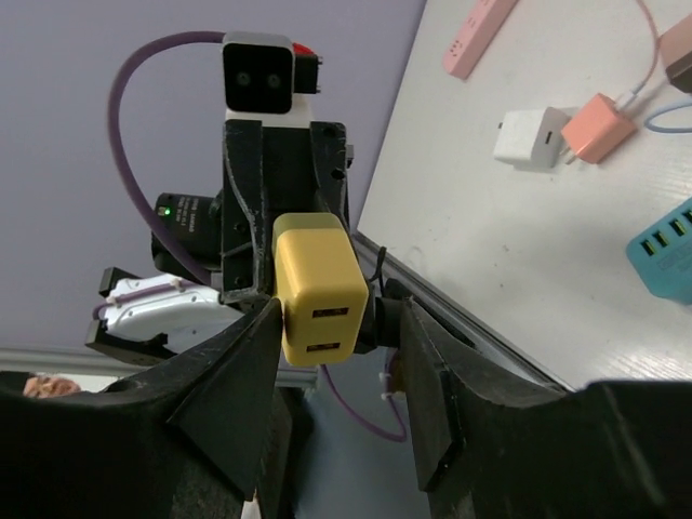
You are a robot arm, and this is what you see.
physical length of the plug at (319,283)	2.2 in
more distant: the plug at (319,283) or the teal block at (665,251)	The teal block
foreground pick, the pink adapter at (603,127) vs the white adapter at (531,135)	The pink adapter
